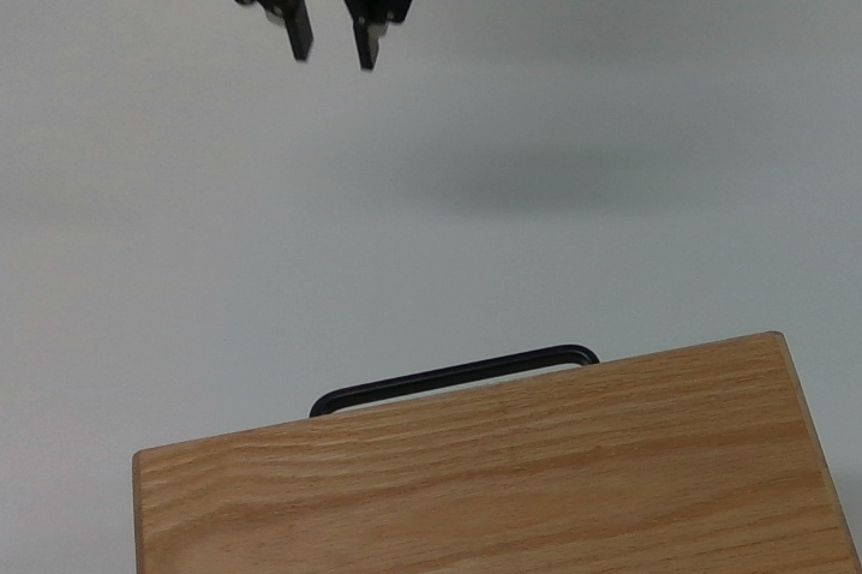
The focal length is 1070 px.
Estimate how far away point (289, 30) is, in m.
0.644
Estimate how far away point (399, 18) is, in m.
0.621
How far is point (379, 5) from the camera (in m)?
0.622
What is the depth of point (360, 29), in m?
0.635
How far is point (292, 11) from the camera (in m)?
0.635
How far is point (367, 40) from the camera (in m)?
0.647
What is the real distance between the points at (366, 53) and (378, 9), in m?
0.036
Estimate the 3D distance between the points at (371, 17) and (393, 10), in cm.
1.6
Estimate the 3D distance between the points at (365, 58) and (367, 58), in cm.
0.2
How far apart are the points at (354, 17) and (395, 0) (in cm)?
3.2
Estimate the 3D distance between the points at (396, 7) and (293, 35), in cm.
7.6
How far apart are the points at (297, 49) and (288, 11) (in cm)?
3.3
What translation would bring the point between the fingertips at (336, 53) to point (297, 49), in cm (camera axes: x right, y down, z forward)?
-2.2, 0.1, -1.3
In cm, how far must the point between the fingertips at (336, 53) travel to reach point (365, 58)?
2.7
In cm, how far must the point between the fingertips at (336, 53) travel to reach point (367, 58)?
2.8
